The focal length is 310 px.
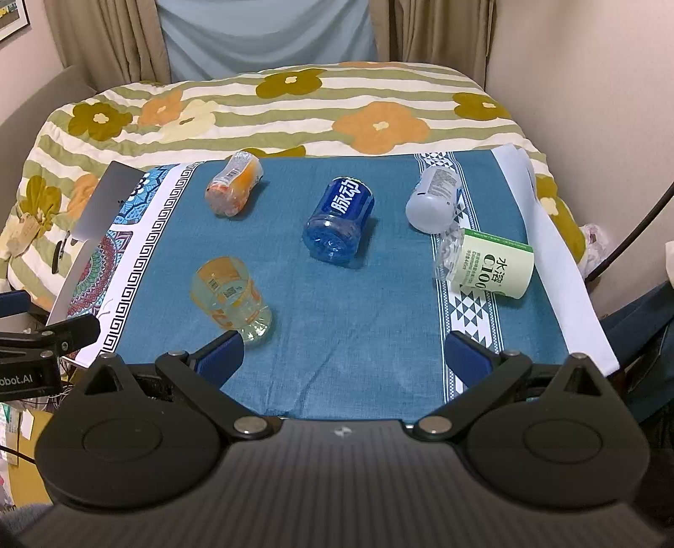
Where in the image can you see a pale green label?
(489, 266)

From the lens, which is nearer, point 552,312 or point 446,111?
point 552,312

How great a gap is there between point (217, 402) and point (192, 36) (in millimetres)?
1846

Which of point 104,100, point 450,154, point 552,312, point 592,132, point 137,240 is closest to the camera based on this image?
point 552,312

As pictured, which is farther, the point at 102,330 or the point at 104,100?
the point at 104,100

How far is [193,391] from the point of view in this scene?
67 millimetres

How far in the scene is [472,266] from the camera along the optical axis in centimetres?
30.3

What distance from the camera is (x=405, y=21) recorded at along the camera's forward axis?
1.138 meters

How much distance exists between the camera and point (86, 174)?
0.845m

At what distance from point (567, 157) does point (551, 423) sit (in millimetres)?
1077

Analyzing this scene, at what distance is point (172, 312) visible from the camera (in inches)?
13.67

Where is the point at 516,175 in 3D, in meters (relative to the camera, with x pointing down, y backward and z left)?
(-0.133, -0.429, -0.277)

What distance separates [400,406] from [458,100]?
1.050 metres

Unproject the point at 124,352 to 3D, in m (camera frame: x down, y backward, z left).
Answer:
(0.117, -0.313, 0.272)

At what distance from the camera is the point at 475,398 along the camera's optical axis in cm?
6.4

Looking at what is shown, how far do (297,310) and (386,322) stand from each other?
9.9cm

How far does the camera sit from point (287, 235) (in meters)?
0.407

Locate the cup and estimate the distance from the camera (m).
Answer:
(230, 291), 0.278 m

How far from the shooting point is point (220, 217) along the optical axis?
436 mm
